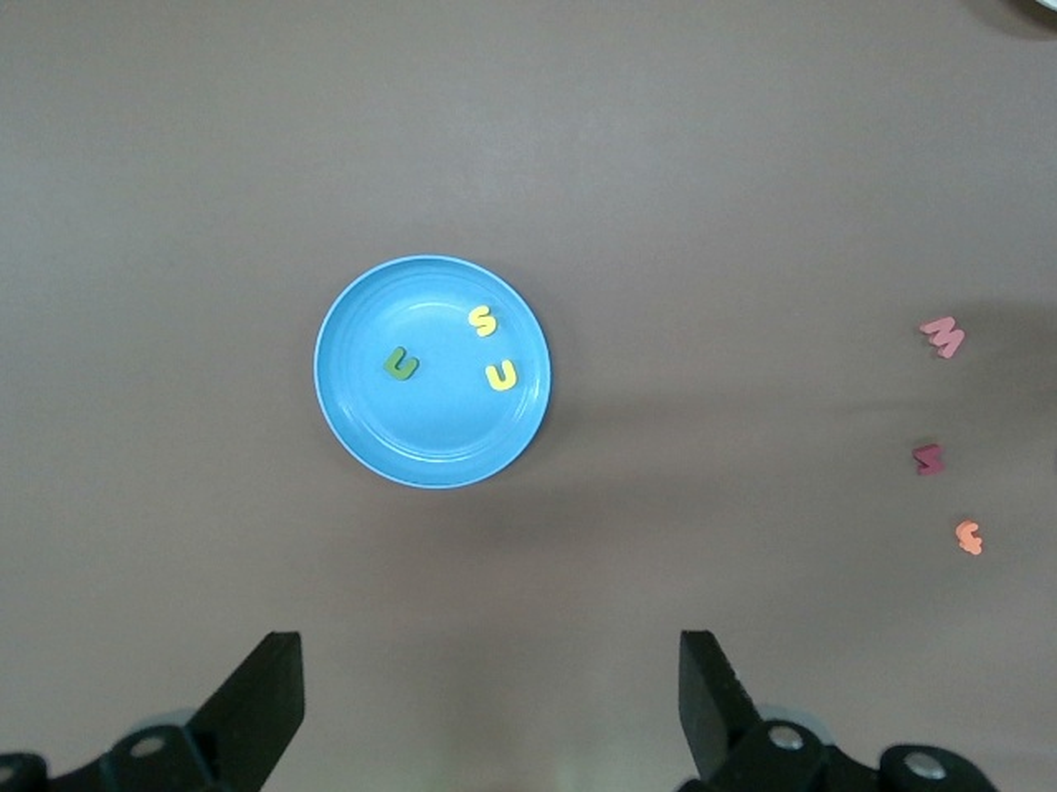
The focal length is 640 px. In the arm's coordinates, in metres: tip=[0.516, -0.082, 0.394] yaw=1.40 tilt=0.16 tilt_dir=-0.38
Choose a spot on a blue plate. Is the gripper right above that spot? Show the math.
Blue plate: pixel (431, 350)
Spot straight below the gripper: (536, 366)
Offset right in the picture ≈ -0.089 m
Offset up in the picture ≈ 0.013 m
Picture right, in the arm's axes = (cos(yaw), sin(yaw)) = (cos(1.40), sin(1.40)) = (0.170, 0.985)
Picture up, in the arm's axes = (-sin(yaw), cos(yaw)) = (-0.985, 0.170)
Move = offset right × picture right + offset up × picture up = -0.089 × (0.170, 0.985) + 0.013 × (-0.985, 0.170) = (-0.028, -0.085) m
Goal = tip + move = (0.516, -0.082) + (-0.028, -0.085) = (0.488, -0.167) m
Distance to move = √((-0.028)² + (-0.085)²) = 0.089 m
Lined up (within 0.02 m)? 0.089 ≥ 0.02, so no
